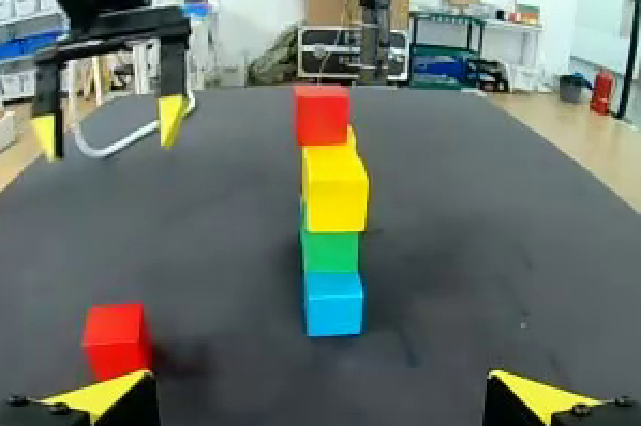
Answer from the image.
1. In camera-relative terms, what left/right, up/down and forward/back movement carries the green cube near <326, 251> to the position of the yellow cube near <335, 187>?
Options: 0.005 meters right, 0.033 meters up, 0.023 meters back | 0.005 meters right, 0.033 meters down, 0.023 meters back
0.005 meters right, 0.033 meters up, 0.023 meters back
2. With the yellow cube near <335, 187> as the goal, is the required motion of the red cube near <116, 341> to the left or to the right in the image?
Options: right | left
right
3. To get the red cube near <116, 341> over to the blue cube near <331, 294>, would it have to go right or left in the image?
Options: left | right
right
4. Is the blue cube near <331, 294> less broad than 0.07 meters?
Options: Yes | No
Yes
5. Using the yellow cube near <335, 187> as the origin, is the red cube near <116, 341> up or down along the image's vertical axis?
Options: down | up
down
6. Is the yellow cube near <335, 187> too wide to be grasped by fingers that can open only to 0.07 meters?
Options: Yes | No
No
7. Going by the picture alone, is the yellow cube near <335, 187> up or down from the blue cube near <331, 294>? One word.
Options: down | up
up
